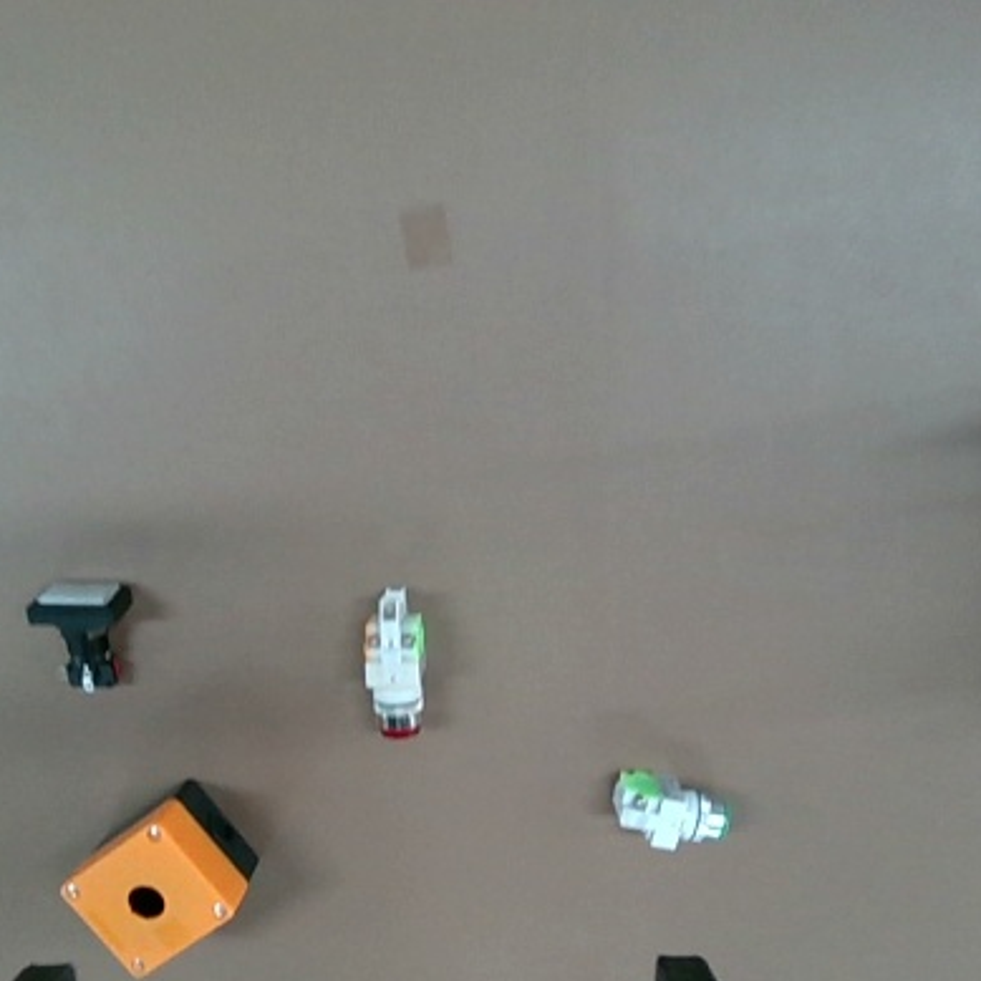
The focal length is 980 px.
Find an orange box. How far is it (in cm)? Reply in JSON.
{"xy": [170, 878], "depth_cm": 54.5}
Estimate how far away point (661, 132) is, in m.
0.490
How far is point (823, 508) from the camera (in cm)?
53.3
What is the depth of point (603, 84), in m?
0.487
